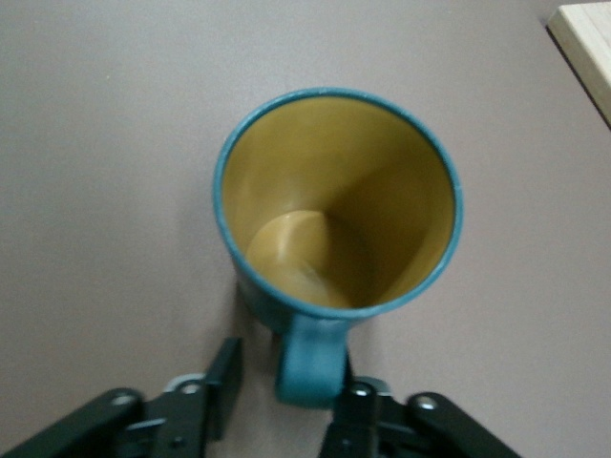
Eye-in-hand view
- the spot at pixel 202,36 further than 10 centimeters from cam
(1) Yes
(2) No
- (1) Yes
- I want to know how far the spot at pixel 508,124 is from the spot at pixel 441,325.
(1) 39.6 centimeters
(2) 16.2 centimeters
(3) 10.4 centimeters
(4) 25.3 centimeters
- (2) 16.2 centimeters
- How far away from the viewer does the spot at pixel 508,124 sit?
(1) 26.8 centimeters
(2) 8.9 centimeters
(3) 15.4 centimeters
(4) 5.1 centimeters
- (1) 26.8 centimeters
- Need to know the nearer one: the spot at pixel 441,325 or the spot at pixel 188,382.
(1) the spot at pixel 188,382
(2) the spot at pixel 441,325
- (1) the spot at pixel 188,382
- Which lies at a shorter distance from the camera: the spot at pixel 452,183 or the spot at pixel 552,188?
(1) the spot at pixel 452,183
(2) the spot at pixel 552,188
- (1) the spot at pixel 452,183
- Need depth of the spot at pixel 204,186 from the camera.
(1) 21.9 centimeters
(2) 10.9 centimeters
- (1) 21.9 centimeters
